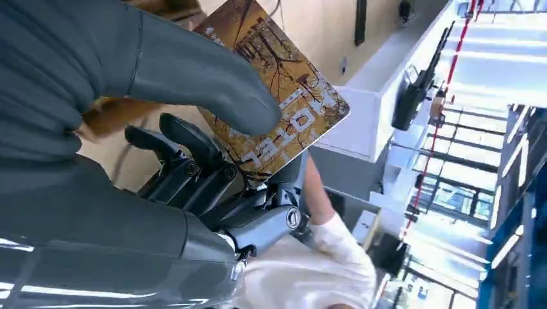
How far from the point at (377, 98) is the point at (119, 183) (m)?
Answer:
Best guess: 0.537 meters.
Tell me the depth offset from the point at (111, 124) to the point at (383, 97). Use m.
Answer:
The point at (383, 97) is 0.324 meters farther back.
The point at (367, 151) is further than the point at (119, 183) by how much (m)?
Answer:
Looks like 0.281 meters.
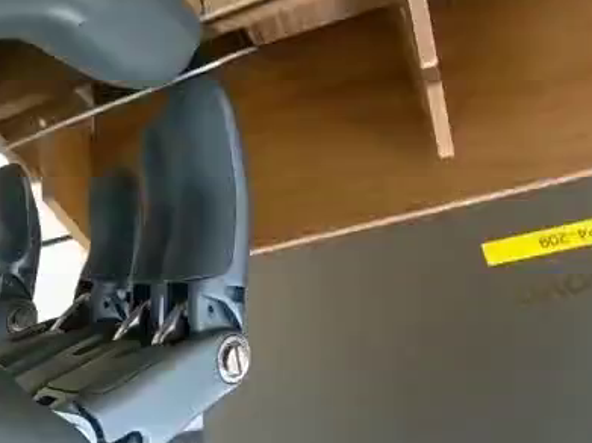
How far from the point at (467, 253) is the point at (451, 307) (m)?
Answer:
Best guess: 0.029 meters.
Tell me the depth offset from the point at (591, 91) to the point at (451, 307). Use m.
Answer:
The point at (451, 307) is 0.128 meters farther back.
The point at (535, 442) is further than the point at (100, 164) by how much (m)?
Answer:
Looks like 0.062 meters.
